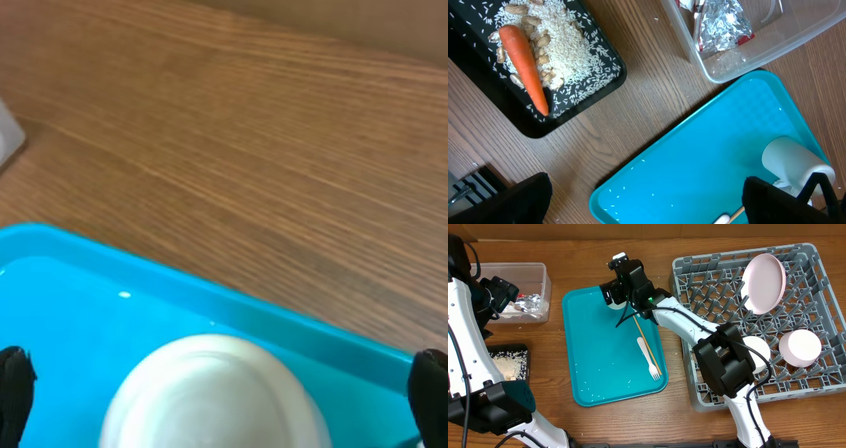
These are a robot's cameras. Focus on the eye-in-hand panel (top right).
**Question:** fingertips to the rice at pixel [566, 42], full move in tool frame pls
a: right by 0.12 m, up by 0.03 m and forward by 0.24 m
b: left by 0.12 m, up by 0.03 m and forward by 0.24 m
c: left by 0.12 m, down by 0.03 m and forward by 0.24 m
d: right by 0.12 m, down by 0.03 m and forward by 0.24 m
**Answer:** b

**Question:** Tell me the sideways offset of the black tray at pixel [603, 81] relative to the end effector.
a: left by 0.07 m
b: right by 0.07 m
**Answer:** a

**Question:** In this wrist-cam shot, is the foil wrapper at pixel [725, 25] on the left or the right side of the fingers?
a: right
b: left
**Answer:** a

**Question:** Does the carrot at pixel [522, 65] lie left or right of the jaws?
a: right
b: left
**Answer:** b

